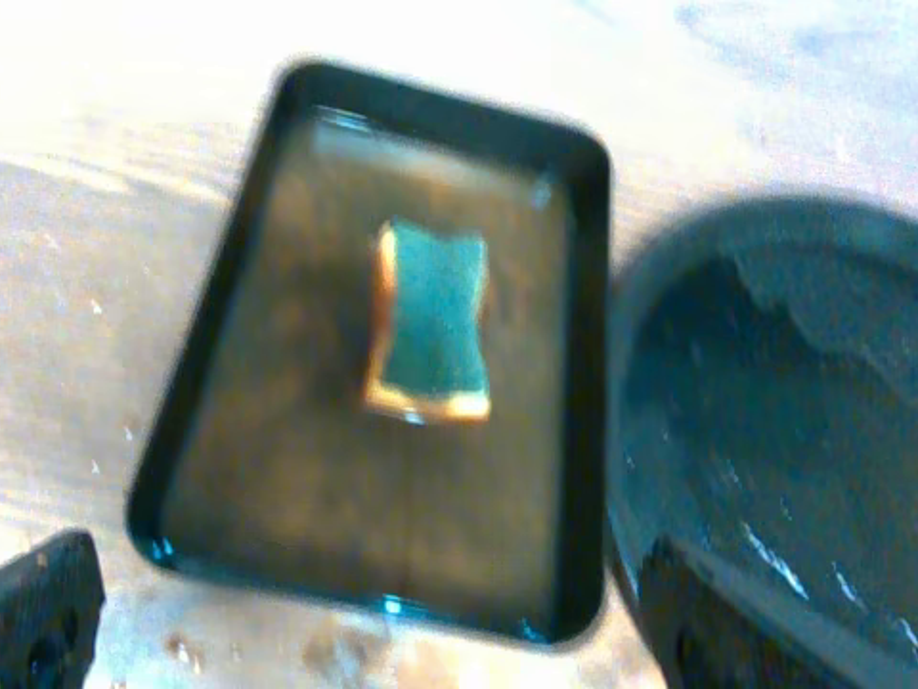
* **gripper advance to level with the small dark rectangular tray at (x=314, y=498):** 14.4 centimetres
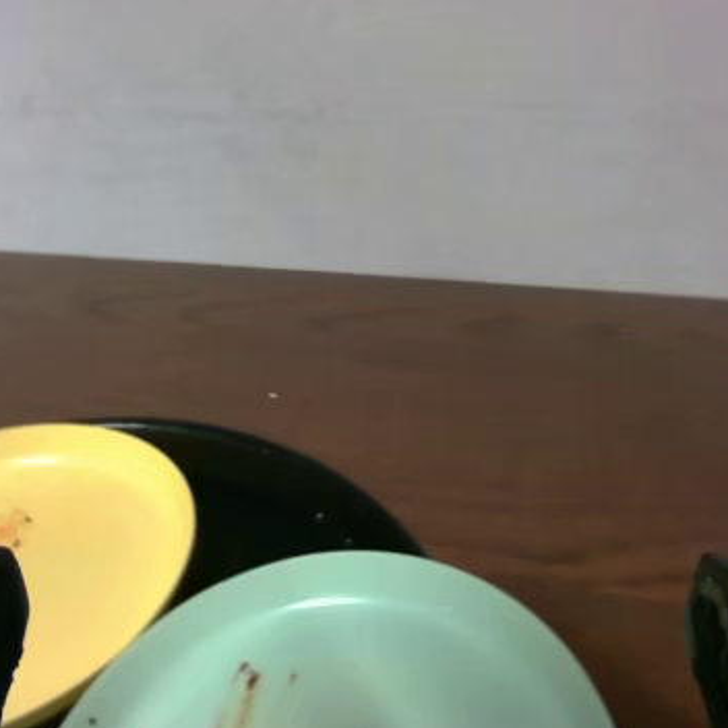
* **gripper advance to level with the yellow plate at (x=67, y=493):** 22.9 centimetres
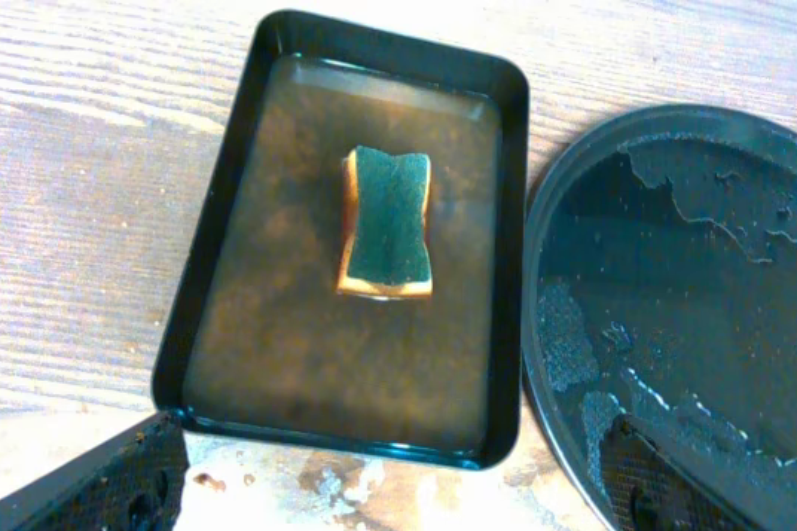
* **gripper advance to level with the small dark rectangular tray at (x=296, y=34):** 29.2 centimetres
